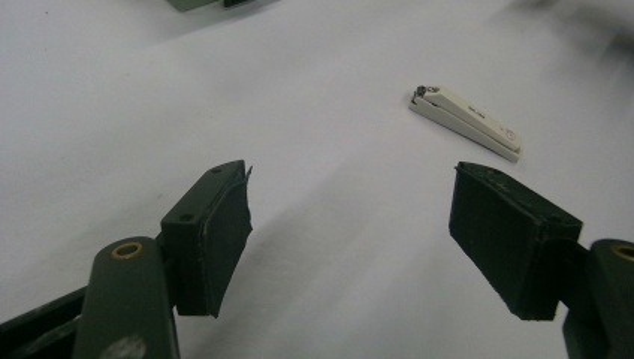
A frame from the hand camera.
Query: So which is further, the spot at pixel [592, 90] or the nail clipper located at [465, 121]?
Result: Depth comparison of the spot at pixel [592, 90] and the nail clipper located at [465, 121]: the farther is the spot at pixel [592, 90].
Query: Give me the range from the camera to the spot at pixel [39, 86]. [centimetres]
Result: The spot at pixel [39, 86] lies at roughly 13.7 centimetres from the camera.
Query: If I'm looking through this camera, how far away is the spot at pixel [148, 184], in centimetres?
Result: From the viewpoint of this photo, the spot at pixel [148, 184] is 12.8 centimetres away.
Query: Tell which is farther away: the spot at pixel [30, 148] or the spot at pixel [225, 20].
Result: From the camera's viewpoint, the farther of the spot at pixel [30, 148] and the spot at pixel [225, 20] is the spot at pixel [225, 20].
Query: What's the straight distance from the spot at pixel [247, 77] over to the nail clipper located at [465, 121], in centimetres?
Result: Taking depth into account, the spot at pixel [247, 77] and the nail clipper located at [465, 121] are 12.2 centimetres apart.
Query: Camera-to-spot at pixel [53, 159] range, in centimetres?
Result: From the lens, the spot at pixel [53, 159] is about 12.4 centimetres away.
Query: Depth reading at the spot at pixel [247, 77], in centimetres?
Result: Seen from the camera, the spot at pixel [247, 77] lies at a depth of 16.8 centimetres.
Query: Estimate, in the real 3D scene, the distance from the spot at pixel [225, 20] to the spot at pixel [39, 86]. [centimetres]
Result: From the spot at pixel [225, 20] to the spot at pixel [39, 86] it is 9.7 centimetres.
